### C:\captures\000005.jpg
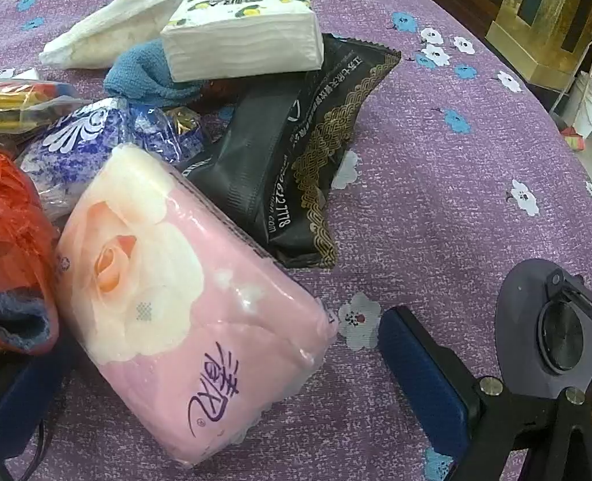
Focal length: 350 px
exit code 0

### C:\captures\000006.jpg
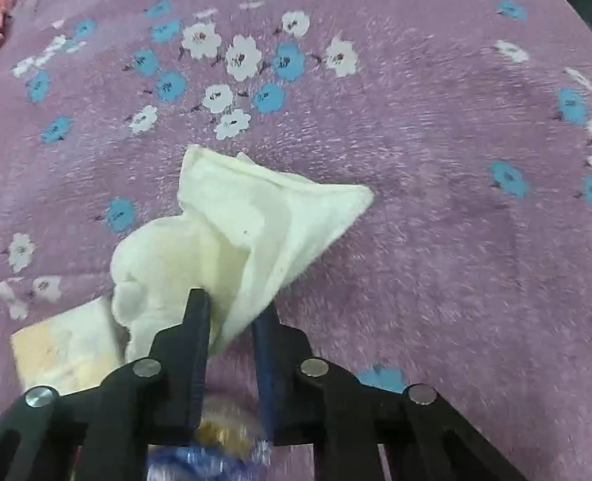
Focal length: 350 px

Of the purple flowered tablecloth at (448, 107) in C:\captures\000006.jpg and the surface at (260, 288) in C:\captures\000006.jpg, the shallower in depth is the surface at (260, 288) in C:\captures\000006.jpg.
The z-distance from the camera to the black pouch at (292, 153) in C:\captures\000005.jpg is 12.4 centimetres.
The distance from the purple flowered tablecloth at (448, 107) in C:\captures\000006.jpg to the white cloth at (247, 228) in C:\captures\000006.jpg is 12.3 centimetres.
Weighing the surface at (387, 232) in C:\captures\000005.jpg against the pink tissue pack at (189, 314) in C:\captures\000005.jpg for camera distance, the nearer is the pink tissue pack at (189, 314) in C:\captures\000005.jpg.
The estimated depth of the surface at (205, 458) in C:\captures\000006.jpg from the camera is 10.9 centimetres.
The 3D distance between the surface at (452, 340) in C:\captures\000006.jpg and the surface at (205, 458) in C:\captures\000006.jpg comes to 10.5 centimetres.
